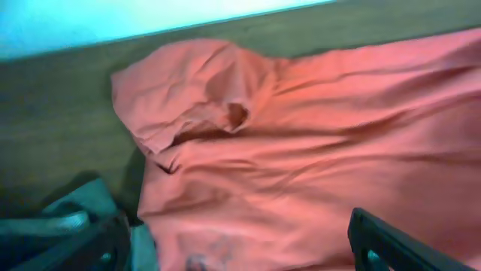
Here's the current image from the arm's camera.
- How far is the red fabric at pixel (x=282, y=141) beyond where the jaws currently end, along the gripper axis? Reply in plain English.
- About 187 mm along the axis.
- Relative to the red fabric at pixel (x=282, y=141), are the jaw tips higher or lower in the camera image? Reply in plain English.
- The jaw tips are lower in the camera image.
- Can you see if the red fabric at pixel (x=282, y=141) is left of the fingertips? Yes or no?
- no
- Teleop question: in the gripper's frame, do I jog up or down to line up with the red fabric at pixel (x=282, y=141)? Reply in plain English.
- Move the gripper down.
